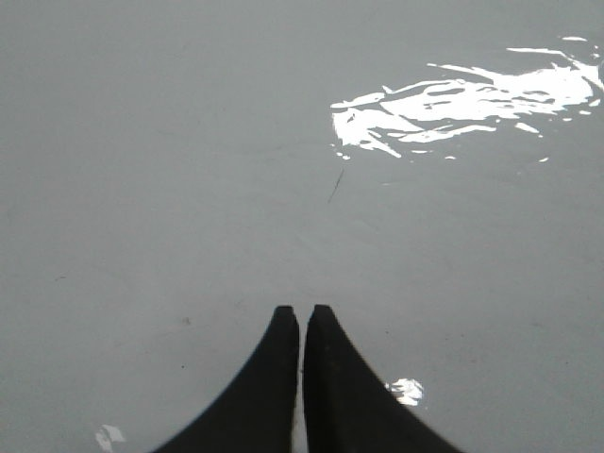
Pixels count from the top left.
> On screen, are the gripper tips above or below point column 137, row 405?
In the picture, the gripper tips are above point column 137, row 405.
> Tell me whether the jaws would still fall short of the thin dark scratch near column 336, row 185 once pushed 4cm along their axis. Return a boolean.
true
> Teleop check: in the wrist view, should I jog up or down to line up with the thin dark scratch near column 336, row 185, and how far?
Should be 1.1cm up.
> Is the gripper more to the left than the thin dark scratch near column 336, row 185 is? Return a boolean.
true
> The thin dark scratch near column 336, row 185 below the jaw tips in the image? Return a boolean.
False.
